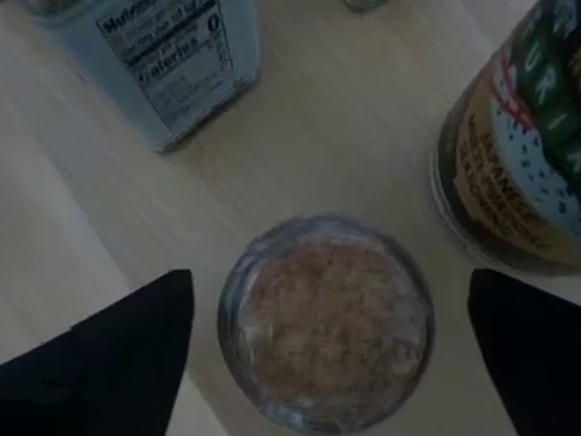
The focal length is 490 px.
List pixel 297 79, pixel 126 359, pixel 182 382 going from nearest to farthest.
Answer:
pixel 126 359 < pixel 182 382 < pixel 297 79

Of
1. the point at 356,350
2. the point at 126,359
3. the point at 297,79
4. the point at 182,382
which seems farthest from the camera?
the point at 297,79

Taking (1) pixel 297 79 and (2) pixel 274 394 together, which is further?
(1) pixel 297 79

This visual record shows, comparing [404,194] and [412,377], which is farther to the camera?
[404,194]

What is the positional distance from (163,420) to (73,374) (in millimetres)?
32

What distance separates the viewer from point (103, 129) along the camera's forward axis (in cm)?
29.8

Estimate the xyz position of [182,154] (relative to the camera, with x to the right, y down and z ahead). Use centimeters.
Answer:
(-6.6, -3.9, 29.4)

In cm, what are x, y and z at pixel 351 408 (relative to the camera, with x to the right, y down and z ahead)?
(1.6, 4.9, 12.5)

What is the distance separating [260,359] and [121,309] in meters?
0.054

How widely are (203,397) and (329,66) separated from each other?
0.692 feet

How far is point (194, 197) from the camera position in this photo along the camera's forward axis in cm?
29.0

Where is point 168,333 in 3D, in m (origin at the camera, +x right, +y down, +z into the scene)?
(-0.022, 0.021, 0.089)

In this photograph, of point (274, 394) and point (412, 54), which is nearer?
point (274, 394)

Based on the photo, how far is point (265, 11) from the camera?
12.18 inches

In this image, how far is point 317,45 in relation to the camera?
305 millimetres

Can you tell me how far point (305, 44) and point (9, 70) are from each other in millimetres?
191

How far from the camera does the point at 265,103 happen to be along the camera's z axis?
0.981 ft

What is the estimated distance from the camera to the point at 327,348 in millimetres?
126

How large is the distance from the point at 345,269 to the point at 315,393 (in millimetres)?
33

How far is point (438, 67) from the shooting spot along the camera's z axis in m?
0.301

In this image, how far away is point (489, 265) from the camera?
28.1 centimetres

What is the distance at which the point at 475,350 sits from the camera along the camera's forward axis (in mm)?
274

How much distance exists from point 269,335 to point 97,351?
0.065m
